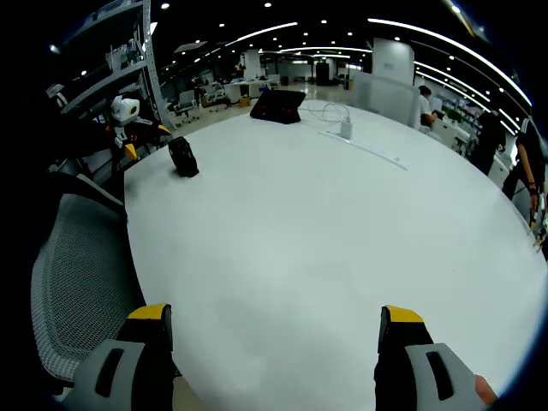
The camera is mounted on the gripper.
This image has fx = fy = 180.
i need the depth for the spot at pixel 417,232
Report lengths in millimetres. Roughly is fine. Spell it out. Answer: two hundred thirty-three millimetres
What's the depth to the spot at pixel 376,250? Report lengths in millimetres. Roughly is fine. Spell it out. Answer: two hundred twenty millimetres
What distance separates the spot at pixel 259,331 from the spot at pixel 376,250? Report lengths in millimetres. Roughly is fine. Spell it out. Answer: one hundred eighty-one millimetres
Please report the distance between the lens and the spot at pixel 259,331. Report lengths in millimetres. Roughly is fine. Spell it out. Answer: one hundred sixty-three millimetres
What distance is the spot at pixel 128,145 from the camera at? Report lengths in millimetres. Roughly is fine. Spell it out. Answer: two hundred ninety-six millimetres
Ranking the spot at pixel 268,137 and the spot at pixel 208,211 by distance from the camera, which comes out farther? Answer: the spot at pixel 268,137
Estimate the camera's range to the spot at pixel 360,148. Report lengths in millimetres. Roughly is fine. Spell it out. Answer: four hundred twenty-five millimetres
